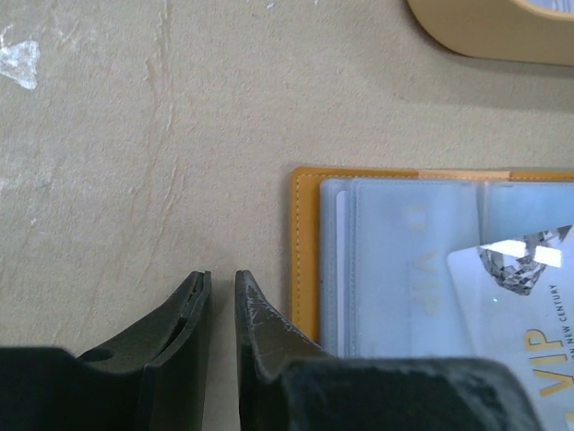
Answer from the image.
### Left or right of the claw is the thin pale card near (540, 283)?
right

